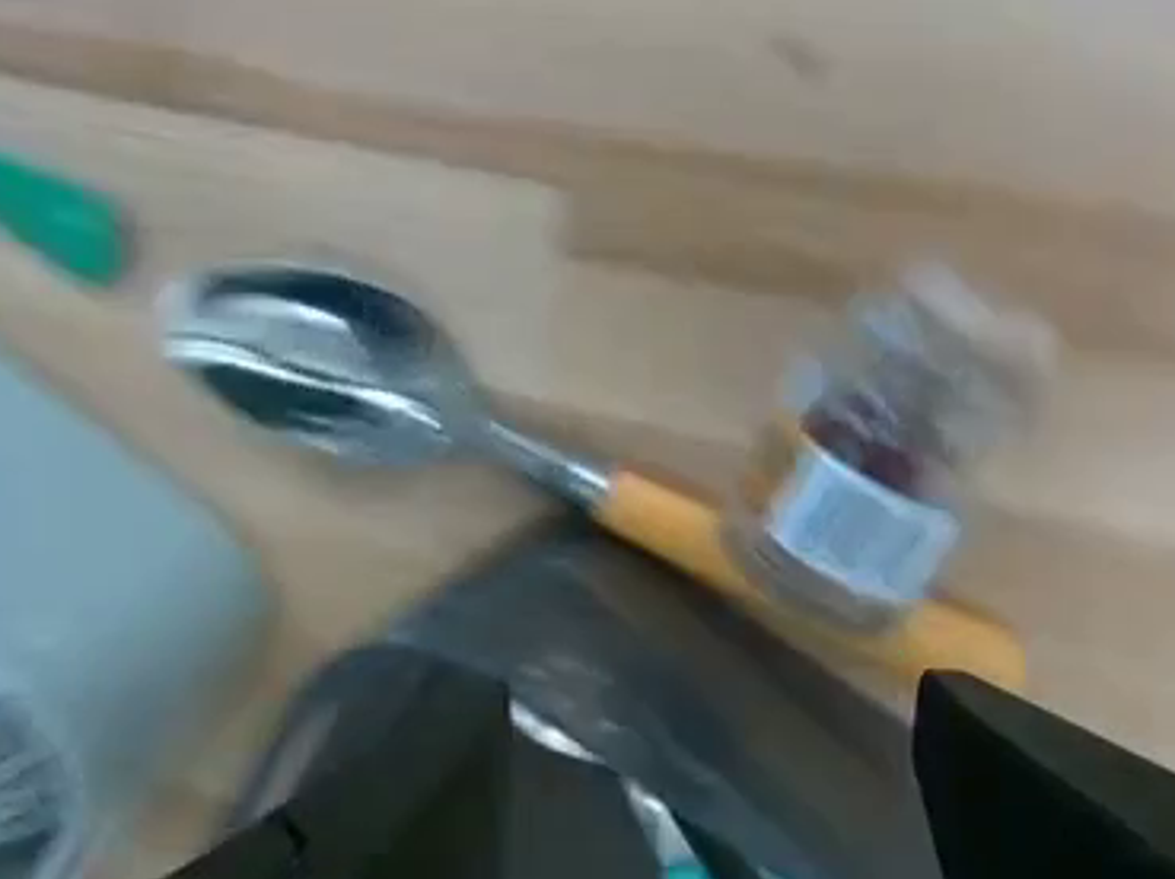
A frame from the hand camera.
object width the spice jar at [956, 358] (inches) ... 1.6
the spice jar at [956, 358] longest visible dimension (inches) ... 2.7
